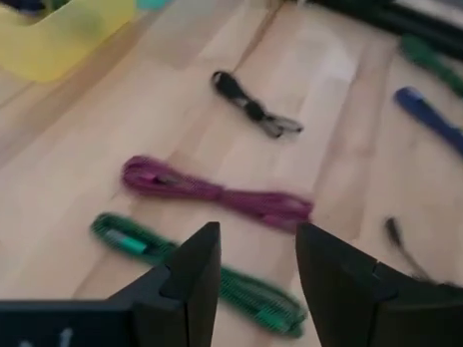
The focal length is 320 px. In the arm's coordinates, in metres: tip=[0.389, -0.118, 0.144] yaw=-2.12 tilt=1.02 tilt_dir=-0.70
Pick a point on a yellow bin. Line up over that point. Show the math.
Yellow bin: pixel (41, 48)
Where the gripper would land: (197, 335)
Error right in the picture ≈ -0.161 m
Error up in the picture ≈ 0.218 m
Picture right, in the arm's axes = (cos(yaw), sin(yaw)) = (cos(-2.12), sin(-2.12)) = (-0.522, -0.853)
Picture up, in the arm's axes = (-sin(yaw), cos(yaw)) = (0.853, -0.522)
Move = error right × picture right + error up × picture up = -0.161 × (-0.522, -0.853) + 0.218 × (0.853, -0.522) = (0.270, 0.024) m
Target = tip + move = (0.389, -0.118) + (0.270, 0.024) = (0.659, -0.094) m
Distance to move = √(0.270² + 0.024²) = 0.271 m
Lined up before the move (within 0.02 m)? 0.271 ≥ 0.02, so no
